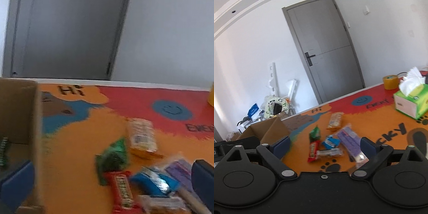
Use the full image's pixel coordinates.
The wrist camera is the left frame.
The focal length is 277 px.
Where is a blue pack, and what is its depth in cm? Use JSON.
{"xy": [154, 180], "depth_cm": 33.1}
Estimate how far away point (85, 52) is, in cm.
212.5
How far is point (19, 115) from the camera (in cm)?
34.4
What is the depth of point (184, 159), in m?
0.382
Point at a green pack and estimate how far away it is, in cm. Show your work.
Pixel: (113, 158)
Endpoints: (97, 174), (127, 148)
Span in pixels = √((127 - 97)² + (174 - 148)²) = 40 px
Real span ≈ 5.2 cm
Depth = focal length · real span / span in pixels = 277 · 5.2 / 40 = 36.0 cm
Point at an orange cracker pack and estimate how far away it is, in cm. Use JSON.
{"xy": [142, 138], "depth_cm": 42.3}
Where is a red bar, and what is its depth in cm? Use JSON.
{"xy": [123, 194], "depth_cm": 30.9}
